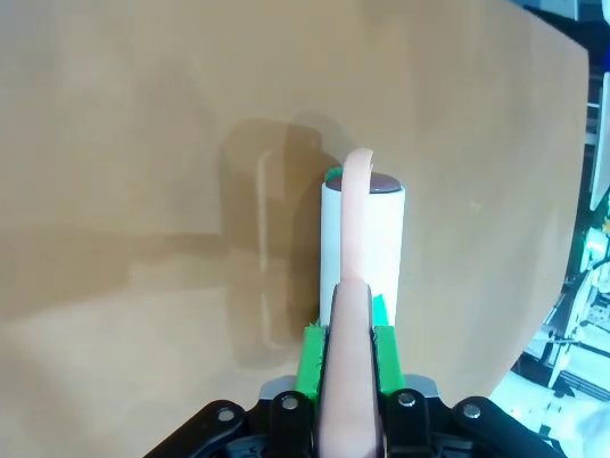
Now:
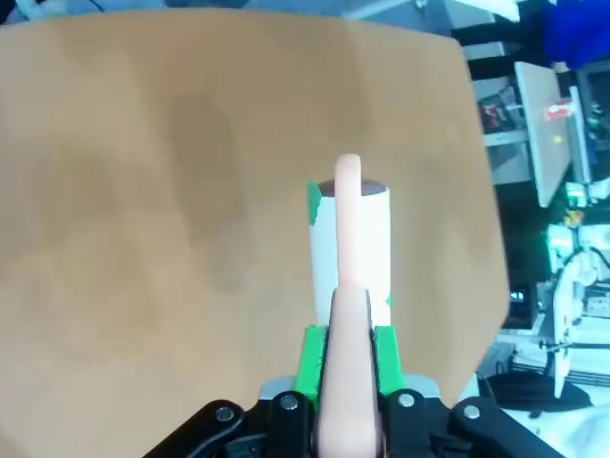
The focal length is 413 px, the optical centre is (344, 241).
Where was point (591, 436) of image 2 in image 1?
[600, 427]
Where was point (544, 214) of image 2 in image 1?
[589, 217]
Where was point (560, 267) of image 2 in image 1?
[588, 269]
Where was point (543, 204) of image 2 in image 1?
[592, 208]
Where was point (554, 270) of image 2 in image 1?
[582, 270]
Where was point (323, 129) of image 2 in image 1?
[518, 115]
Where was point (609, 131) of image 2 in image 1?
out of view
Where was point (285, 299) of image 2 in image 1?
[471, 251]
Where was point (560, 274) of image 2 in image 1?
[585, 275]
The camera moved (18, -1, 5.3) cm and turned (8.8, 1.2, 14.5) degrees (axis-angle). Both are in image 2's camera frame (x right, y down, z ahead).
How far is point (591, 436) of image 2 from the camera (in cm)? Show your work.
In image 1: (600, 427)
Lens distortion: too large to triangulate
Depth by eye ~ 62.7 cm
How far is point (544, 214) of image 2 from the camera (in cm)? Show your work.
In image 1: (589, 217)
Lens distortion: too large to triangulate
Depth by eye ~ 166.5 cm
